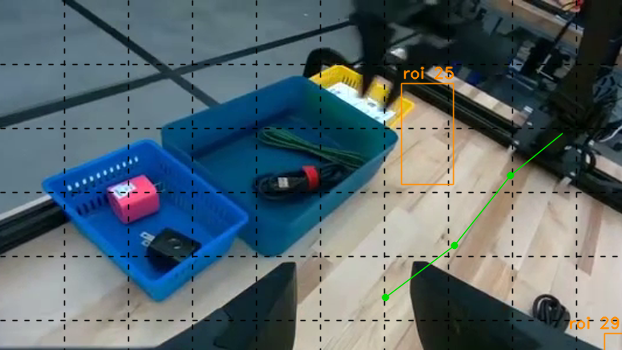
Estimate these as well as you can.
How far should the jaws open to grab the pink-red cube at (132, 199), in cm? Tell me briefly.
I'd say 4.5 cm.

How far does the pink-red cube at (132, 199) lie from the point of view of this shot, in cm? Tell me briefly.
Roughly 37.0 cm from the viewpoint.

